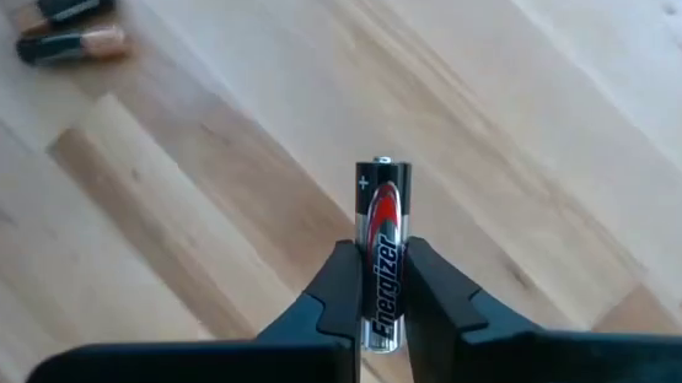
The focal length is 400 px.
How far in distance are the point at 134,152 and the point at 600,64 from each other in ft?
0.77

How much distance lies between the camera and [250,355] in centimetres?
3.4

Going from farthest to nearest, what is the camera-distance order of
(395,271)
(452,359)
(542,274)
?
(542,274) → (395,271) → (452,359)

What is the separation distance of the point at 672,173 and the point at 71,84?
30.2cm

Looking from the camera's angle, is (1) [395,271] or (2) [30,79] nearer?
(1) [395,271]

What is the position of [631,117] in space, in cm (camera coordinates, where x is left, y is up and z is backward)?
(-14.4, 3.7, -19.5)

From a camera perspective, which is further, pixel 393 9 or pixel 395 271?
pixel 393 9

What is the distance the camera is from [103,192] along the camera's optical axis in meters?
0.20

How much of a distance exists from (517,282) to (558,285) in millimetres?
20

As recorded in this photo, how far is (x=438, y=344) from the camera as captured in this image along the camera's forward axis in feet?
0.23

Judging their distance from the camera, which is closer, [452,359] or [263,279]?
[452,359]

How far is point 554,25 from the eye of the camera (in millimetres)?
197

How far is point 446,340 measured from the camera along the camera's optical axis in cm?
6.6

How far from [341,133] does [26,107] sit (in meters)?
0.16

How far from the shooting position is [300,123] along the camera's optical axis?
196 millimetres

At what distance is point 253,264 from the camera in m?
0.19

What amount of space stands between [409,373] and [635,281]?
119 mm

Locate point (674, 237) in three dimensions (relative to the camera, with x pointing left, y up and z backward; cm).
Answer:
(-16.3, -2.3, -19.2)

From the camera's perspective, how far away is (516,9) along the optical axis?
19.7 cm

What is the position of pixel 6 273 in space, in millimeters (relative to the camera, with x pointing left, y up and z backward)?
(164, -40, -193)

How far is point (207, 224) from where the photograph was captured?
194 mm

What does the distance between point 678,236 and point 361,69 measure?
176 millimetres

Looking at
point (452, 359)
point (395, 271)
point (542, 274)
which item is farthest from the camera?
point (542, 274)
